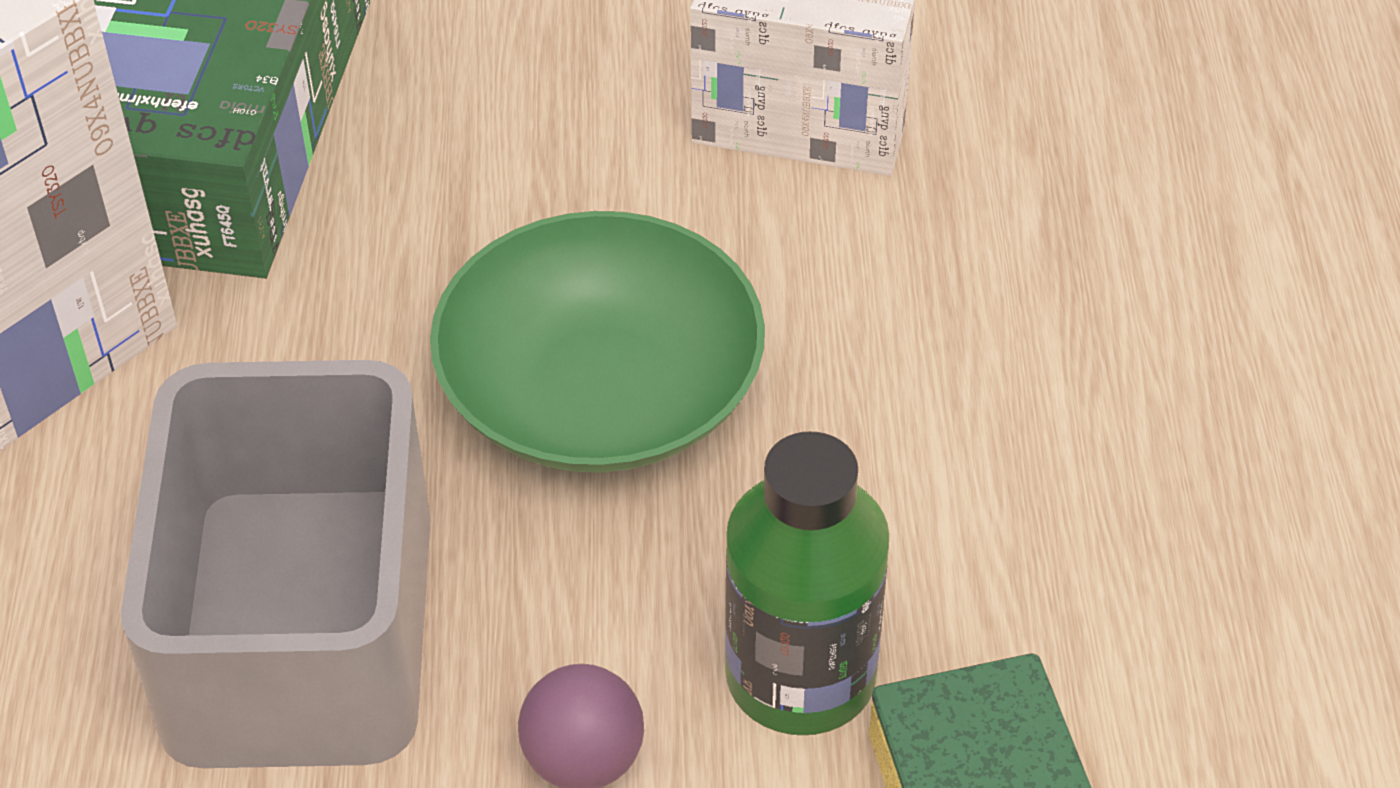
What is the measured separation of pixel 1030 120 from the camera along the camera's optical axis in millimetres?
1046

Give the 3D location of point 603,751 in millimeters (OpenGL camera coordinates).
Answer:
(-32, -118, -811)

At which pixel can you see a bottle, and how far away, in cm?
(805, 589), 78.8 cm

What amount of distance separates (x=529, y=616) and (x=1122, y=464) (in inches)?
9.13

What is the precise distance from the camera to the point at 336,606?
0.884m

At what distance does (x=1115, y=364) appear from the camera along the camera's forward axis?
95.9 cm

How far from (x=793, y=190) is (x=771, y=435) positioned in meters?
0.131

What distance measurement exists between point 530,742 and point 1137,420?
278 millimetres

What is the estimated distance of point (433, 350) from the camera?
92.3 cm

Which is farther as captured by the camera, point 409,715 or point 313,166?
point 313,166

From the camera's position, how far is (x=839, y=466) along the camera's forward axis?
30.68 inches

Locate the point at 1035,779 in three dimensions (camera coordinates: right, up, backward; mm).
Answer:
(110, -127, -807)

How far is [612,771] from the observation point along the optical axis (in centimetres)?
81.8

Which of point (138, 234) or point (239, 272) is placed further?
point (239, 272)

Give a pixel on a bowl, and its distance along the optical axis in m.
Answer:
(597, 340), 0.963 m

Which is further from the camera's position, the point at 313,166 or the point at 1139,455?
the point at 313,166

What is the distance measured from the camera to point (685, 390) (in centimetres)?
94.6

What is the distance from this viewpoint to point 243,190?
0.950 meters

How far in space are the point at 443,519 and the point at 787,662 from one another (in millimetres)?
162
